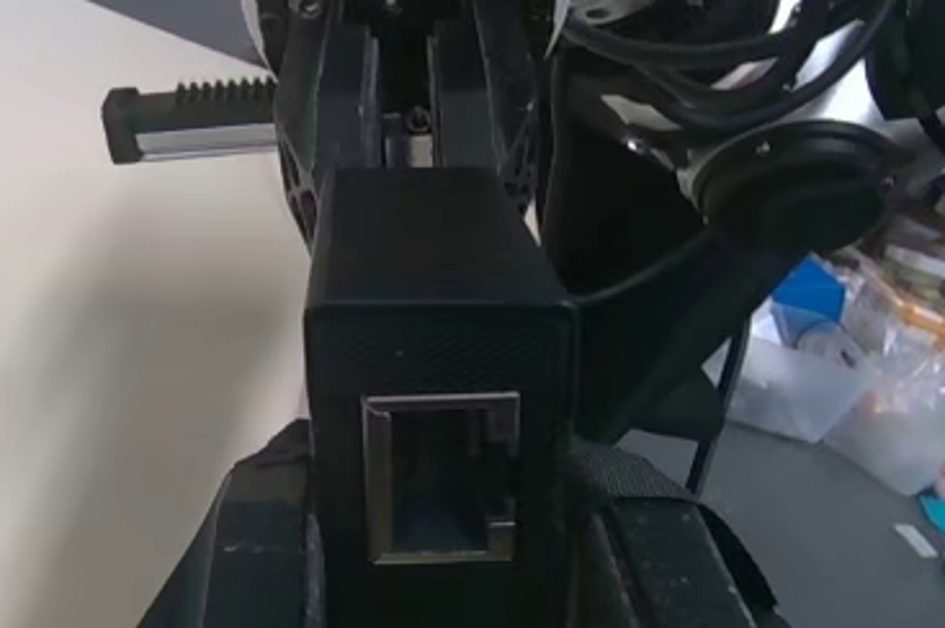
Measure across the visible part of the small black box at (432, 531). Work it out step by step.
True size ≈ 1.8 cm
Edges: (323, 531), (562, 531)
Size in the image = 562 − 323 = 239 px
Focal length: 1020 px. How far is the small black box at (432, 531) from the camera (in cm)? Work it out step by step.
Distance = focal length × true size / size in the image = 1020 × 1.8 / 239 = 7.7 cm
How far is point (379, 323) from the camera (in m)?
0.08
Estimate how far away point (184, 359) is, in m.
0.29
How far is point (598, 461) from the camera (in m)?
0.08
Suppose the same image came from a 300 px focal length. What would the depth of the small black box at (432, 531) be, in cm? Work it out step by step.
Distance = focal length × true size / size in the image = 300 × 1.8 / 239 = 2.3 cm
